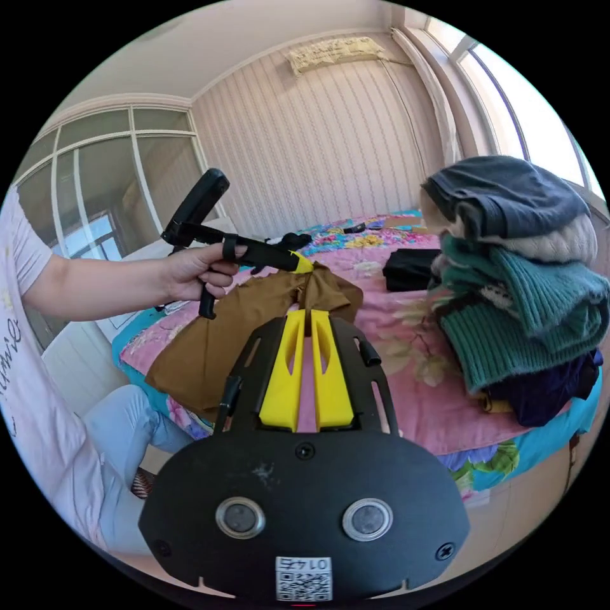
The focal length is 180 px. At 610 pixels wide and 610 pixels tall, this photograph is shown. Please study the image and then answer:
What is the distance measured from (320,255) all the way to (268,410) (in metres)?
0.777

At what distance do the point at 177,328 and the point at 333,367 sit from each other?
0.704 m

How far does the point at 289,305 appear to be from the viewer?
476 millimetres

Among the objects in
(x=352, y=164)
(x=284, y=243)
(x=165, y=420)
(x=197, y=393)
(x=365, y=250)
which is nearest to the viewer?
(x=197, y=393)

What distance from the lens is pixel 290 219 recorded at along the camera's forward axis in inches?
66.50

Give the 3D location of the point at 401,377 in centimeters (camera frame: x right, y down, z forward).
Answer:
(13.5, 9.2, 22.3)

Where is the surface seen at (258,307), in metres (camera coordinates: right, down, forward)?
(-0.142, -0.016, 0.516)

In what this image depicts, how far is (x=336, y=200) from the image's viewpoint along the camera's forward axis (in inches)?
57.87

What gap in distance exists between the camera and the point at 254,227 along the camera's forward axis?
5.965 ft

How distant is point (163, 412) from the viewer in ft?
1.166

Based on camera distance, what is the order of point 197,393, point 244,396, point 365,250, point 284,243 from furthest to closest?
1. point 284,243
2. point 365,250
3. point 197,393
4. point 244,396

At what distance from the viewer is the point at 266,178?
1.483m

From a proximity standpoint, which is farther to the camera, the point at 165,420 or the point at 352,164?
the point at 352,164

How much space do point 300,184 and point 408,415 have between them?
6.138 ft

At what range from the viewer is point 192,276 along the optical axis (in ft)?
0.629

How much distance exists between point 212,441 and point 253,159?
2158 mm

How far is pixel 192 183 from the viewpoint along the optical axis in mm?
1553

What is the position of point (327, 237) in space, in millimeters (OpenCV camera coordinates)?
(132, -476, 1071)

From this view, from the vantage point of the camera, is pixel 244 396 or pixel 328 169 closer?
pixel 244 396

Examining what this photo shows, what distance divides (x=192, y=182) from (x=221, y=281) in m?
2.383

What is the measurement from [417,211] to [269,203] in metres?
1.423

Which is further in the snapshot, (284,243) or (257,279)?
(284,243)

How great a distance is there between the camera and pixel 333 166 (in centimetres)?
129.3
